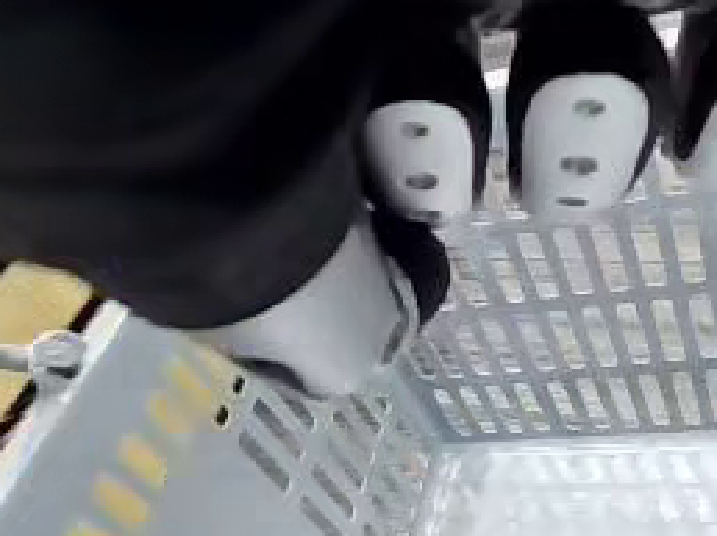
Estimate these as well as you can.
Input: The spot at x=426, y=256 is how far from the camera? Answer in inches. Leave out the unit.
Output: 4.5
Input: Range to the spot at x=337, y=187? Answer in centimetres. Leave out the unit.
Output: 7.8
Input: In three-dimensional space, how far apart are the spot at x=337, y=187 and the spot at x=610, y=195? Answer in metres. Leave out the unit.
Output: 0.040
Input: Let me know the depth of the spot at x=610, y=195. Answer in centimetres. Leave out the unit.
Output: 10.1
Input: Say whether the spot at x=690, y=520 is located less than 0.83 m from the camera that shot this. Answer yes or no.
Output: yes
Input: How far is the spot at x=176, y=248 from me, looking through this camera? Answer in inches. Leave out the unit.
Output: 2.8
